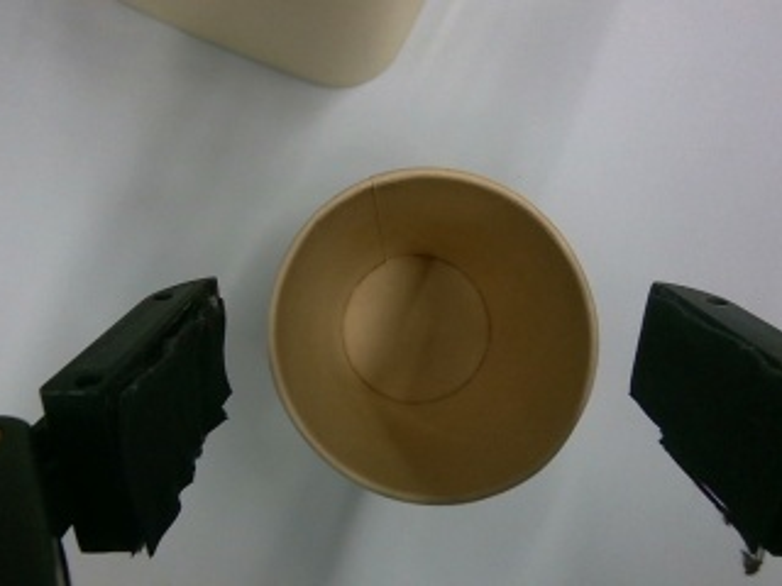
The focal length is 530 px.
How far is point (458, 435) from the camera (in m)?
0.152
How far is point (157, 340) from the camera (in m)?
0.078
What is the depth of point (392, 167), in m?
0.201
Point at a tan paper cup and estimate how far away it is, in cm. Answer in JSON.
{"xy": [433, 321], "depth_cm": 19.7}
